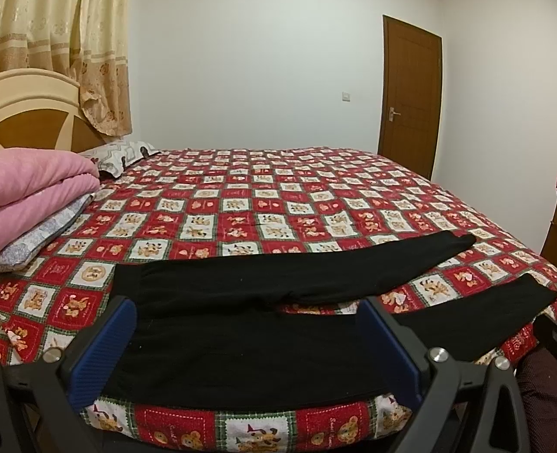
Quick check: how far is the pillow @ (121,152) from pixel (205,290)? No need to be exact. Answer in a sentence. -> Measured point to point, the pillow @ (121,152) and pixel (205,290) are 0.99 m apart.
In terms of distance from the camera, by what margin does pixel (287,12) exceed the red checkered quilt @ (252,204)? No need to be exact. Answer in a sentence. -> Seen from the camera, pixel (287,12) lies further off than the red checkered quilt @ (252,204) by about 1.17 m.
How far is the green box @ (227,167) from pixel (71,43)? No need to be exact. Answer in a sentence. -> The camera can't see the green box from here.
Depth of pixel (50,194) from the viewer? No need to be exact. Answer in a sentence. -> From where the picture was taken, pixel (50,194) is about 0.48 m away.
